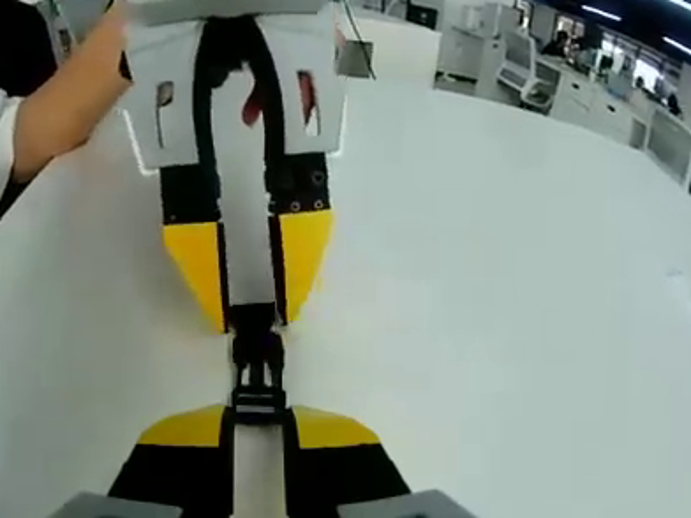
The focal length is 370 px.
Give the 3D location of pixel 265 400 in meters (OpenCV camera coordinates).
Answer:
(-0.029, 0.055, 0.135)

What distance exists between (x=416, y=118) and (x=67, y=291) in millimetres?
404

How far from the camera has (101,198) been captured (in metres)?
0.215

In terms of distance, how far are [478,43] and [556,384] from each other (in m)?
4.523

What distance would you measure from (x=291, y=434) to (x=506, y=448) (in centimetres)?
10.1

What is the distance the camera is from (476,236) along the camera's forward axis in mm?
251

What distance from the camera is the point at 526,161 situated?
1.293 feet

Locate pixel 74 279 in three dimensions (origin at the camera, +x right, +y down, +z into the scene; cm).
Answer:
(-14.1, 1.2, 15.9)

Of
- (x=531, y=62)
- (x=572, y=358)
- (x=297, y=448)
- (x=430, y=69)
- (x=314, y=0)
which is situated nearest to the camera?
(x=297, y=448)

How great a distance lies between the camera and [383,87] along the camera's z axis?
1.733 feet

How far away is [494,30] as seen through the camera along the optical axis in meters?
3.131

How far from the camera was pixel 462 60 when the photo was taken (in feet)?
12.497

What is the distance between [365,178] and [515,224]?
4.97 inches

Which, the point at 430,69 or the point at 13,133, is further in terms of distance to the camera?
the point at 430,69

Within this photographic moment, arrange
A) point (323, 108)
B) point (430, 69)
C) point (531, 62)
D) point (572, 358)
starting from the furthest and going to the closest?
point (531, 62)
point (430, 69)
point (572, 358)
point (323, 108)

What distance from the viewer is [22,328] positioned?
128mm

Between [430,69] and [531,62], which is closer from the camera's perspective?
[430,69]

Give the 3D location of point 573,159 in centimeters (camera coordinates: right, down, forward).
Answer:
(34.4, -13.7, 45.9)

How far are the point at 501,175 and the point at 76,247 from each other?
364 millimetres

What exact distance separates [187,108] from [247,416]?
120mm

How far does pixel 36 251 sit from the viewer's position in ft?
0.545

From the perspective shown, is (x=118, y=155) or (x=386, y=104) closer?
(x=118, y=155)

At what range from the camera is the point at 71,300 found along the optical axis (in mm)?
149
